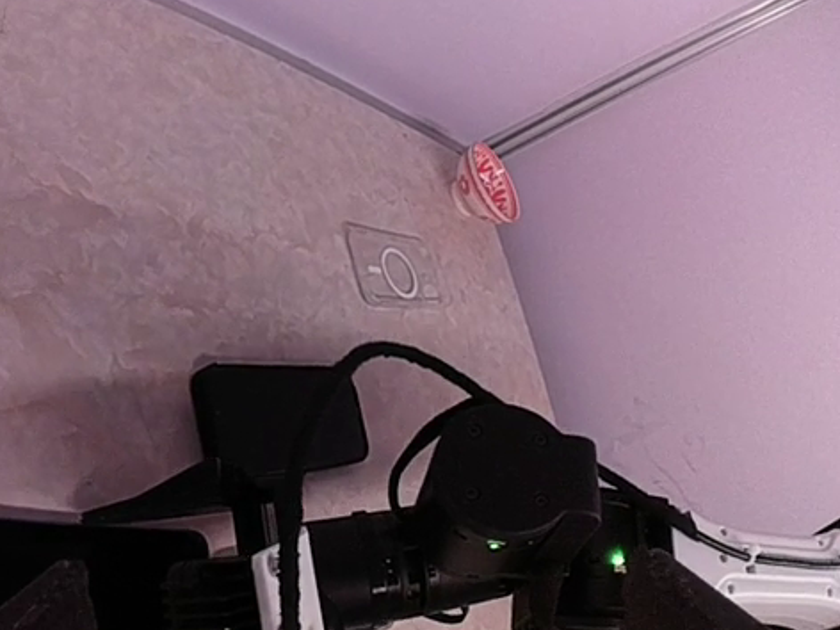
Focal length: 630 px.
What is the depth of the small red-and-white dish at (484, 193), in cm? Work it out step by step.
Physical size ~ 10.0 cm
Opposite edges: (464, 153), (499, 223)
Apparent size = sqrt((499 - 464)**2 + (223 - 153)**2) = 78 px
Depth = focal length * physical size / apparent size = 630 * 10.0 / 78 = 80.8 cm
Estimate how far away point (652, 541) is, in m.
0.272
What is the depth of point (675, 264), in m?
0.808
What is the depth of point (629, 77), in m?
0.851
